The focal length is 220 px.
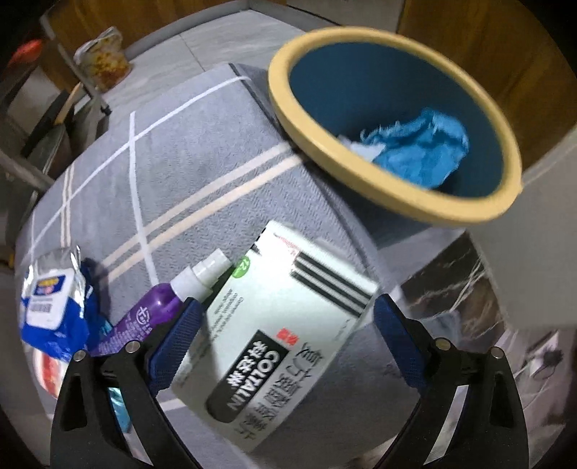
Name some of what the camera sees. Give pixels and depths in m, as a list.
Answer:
- white COLTALIN box [281, 339]: 0.105 m
- purple spray bottle [162, 307]: 0.105 m

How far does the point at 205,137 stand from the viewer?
0.17 metres

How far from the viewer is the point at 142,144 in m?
0.17

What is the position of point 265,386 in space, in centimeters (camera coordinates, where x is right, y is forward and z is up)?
(-1.3, 9.8, -7.8)

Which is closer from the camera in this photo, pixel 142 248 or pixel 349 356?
pixel 349 356

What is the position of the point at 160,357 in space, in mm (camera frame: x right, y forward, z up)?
(-49, 65, -45)

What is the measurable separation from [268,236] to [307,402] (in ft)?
0.34

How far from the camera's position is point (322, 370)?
0.10 meters

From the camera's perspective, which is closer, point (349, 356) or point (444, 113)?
point (349, 356)

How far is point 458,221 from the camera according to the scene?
107mm

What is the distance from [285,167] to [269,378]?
0.13 metres

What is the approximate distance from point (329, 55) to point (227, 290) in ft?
0.87

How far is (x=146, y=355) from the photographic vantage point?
0.203ft

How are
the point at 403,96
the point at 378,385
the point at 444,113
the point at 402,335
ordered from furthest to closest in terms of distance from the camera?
the point at 403,96 → the point at 444,113 → the point at 378,385 → the point at 402,335

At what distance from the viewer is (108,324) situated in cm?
12.4

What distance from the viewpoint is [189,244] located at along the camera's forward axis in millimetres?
143

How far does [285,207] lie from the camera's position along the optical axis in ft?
0.47

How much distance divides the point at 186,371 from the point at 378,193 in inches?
5.92
